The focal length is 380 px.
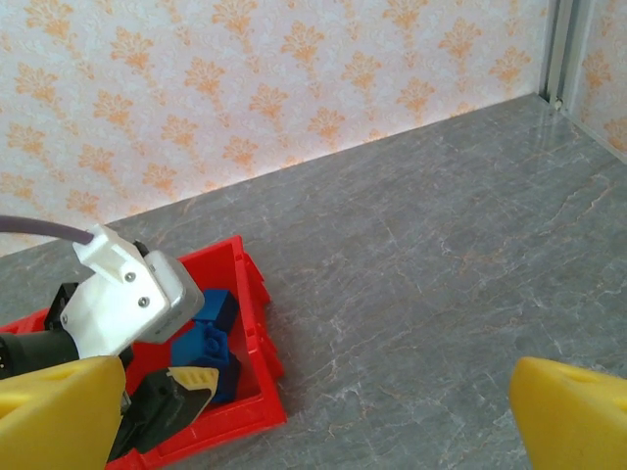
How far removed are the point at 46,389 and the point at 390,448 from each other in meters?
0.284

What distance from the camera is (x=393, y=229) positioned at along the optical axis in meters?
0.453

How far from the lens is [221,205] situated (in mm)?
586

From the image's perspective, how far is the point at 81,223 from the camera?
0.667 meters

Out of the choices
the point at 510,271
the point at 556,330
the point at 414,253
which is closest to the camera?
the point at 556,330

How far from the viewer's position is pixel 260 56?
52.1cm

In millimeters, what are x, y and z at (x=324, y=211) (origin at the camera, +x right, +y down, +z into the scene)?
(10, -28, 511)

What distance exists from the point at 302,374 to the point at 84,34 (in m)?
0.490

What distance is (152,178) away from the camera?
62.6 cm

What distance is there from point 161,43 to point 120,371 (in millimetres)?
517

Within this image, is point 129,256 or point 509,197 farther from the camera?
point 509,197

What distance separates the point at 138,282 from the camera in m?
0.216

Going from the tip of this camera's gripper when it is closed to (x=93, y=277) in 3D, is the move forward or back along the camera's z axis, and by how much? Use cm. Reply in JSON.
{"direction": "forward", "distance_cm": 13.2}

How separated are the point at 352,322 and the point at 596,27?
485mm

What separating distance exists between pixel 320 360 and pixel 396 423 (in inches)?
3.47

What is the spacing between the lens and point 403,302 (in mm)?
383

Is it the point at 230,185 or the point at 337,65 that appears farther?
the point at 230,185

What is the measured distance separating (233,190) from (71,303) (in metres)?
0.392

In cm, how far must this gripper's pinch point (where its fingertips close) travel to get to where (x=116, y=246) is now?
17.2

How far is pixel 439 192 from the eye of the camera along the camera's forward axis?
0.475m

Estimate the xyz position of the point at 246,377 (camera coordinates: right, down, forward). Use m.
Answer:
(-0.068, 0.141, 0.368)

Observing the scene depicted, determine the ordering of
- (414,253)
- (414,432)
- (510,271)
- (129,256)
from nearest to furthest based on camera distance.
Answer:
(129,256)
(414,432)
(510,271)
(414,253)

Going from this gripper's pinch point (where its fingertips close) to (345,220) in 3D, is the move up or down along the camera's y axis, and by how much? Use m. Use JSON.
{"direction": "up", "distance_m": 0.049}

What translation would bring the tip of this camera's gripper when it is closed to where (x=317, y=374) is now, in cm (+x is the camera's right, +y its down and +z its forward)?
(0.0, 9.7, 26.1)

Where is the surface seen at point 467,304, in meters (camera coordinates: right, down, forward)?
(0.143, 0.068, 0.362)

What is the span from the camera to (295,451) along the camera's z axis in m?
0.314

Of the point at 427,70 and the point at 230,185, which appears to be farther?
the point at 230,185
